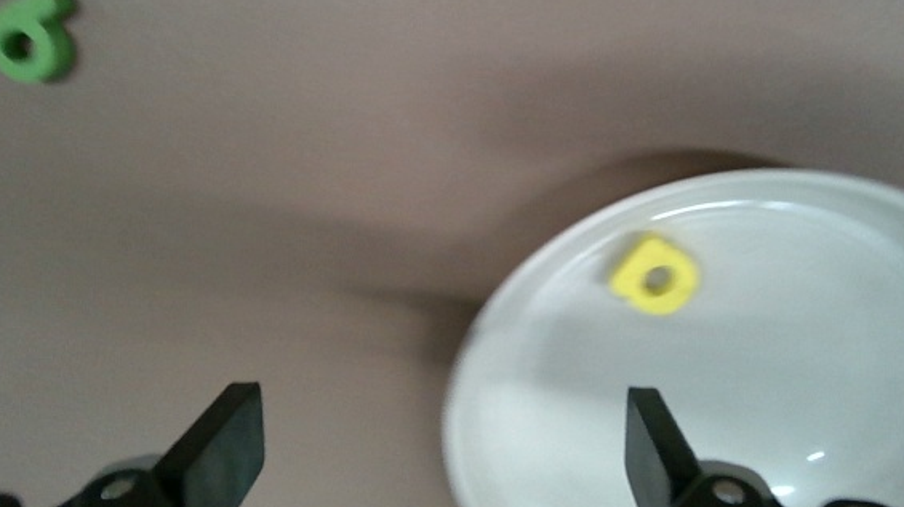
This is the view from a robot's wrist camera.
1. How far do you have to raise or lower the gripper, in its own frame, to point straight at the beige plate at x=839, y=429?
Down 0.041 meters
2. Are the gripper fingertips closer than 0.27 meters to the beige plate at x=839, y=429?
Yep
